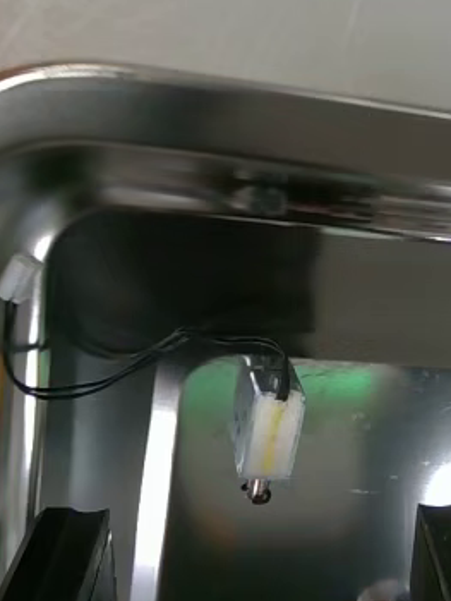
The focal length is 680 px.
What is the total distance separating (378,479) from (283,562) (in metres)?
0.030

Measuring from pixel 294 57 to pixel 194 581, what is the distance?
122 millimetres

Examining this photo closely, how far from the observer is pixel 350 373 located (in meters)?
0.152

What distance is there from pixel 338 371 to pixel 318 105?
0.231ft

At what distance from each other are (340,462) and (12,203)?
9.3cm

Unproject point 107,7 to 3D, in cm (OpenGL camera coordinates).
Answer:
(-2.2, 5.4, -12.1)

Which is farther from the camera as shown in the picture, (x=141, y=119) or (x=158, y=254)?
(x=158, y=254)

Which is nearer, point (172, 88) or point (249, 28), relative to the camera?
point (172, 88)

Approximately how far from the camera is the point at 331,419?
6.15 inches

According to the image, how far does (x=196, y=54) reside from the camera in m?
0.125

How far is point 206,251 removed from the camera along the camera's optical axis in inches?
5.45

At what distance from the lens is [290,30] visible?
4.92 inches

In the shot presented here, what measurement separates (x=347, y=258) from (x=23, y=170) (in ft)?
0.222

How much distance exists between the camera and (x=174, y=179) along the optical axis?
127mm

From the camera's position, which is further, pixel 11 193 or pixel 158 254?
pixel 158 254

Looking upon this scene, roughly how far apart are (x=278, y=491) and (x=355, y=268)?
56 mm

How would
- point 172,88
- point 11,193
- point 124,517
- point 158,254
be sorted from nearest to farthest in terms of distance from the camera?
point 172,88 < point 11,193 < point 158,254 < point 124,517

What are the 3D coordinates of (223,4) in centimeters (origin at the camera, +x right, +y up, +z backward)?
(-0.1, 5.6, -12.2)

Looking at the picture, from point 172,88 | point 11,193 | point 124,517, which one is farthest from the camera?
point 124,517

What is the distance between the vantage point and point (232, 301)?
0.143 m

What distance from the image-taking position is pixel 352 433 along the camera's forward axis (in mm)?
158

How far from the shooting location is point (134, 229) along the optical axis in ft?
0.444

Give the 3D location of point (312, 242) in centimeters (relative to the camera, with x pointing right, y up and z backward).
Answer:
(1.8, 1.2, -14.0)
